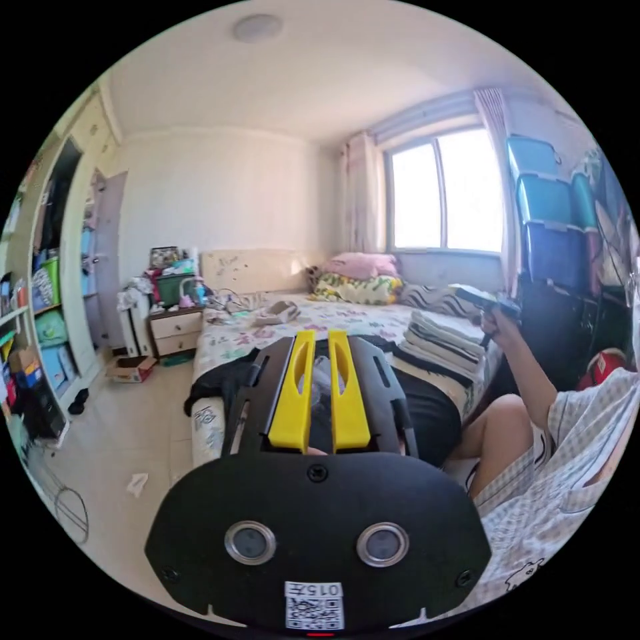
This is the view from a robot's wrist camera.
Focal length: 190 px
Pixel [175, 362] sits 1.565 m from the camera.
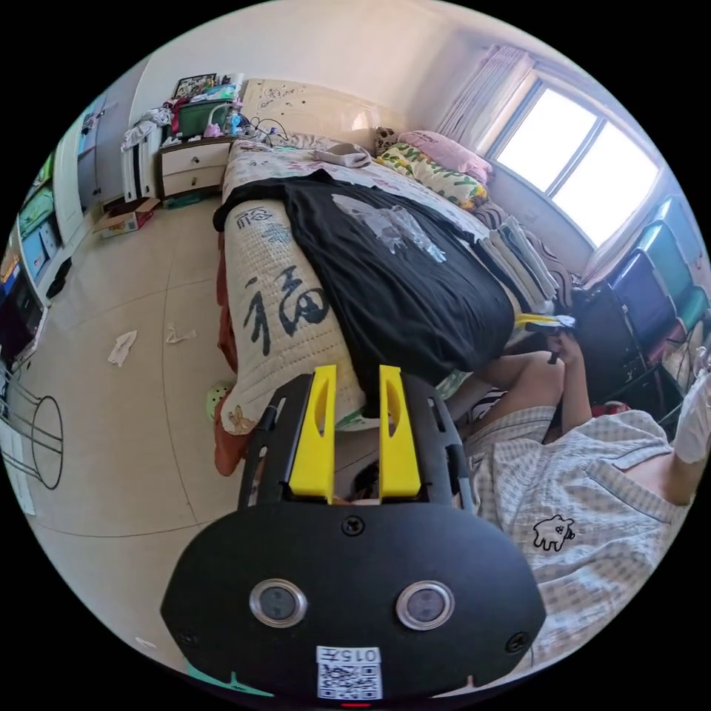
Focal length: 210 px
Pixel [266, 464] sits 0.066 m from the camera.
